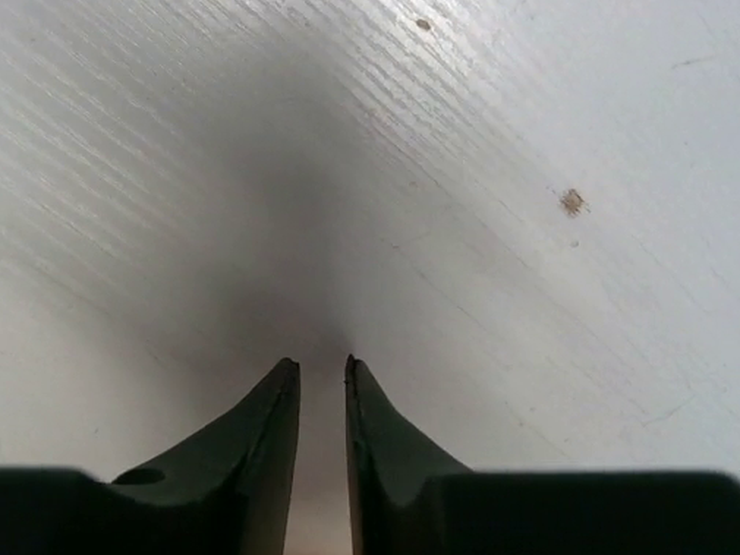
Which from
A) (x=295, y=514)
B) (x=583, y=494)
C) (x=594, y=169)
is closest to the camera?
(x=583, y=494)

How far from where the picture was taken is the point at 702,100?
13.8 centimetres

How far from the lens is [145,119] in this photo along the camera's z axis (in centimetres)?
12.5

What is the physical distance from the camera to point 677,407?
17.1cm

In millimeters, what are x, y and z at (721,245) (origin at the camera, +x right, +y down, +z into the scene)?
(92, -8, 153)

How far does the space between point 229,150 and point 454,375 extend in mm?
83

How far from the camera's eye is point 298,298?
144 millimetres

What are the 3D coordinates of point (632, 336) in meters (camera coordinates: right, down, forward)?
(0.072, 0.016, 0.160)

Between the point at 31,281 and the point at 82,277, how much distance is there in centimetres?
1.2

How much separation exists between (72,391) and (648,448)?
0.552 feet

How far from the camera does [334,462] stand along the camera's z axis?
16.4 cm

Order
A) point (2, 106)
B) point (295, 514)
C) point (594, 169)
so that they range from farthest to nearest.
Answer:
point (295, 514)
point (594, 169)
point (2, 106)

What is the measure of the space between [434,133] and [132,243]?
0.247ft

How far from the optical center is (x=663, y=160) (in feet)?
0.47

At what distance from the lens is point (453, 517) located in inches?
1.31

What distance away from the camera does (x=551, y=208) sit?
0.14 m

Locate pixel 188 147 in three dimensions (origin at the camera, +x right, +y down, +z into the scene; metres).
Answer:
(-0.041, -0.029, 0.128)

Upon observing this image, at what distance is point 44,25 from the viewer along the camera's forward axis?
0.12 meters

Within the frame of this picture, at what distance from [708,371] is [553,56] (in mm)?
102

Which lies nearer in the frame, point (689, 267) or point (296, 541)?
point (689, 267)

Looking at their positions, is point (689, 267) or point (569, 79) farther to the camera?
point (689, 267)

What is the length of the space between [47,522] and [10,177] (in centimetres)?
12.0
